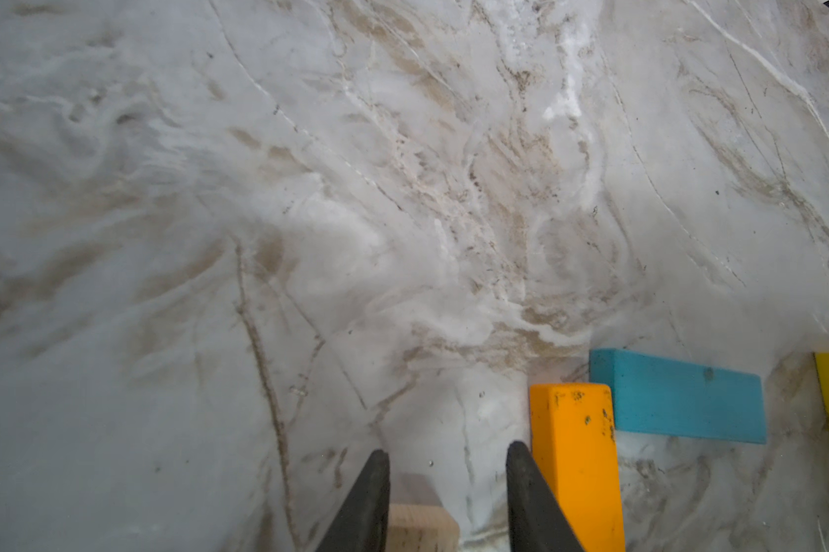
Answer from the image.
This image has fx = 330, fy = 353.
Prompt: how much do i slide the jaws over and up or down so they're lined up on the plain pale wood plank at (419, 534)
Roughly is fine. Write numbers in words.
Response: Left zero inches, down one inch

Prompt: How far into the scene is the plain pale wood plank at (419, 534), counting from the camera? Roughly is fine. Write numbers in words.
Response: Four inches

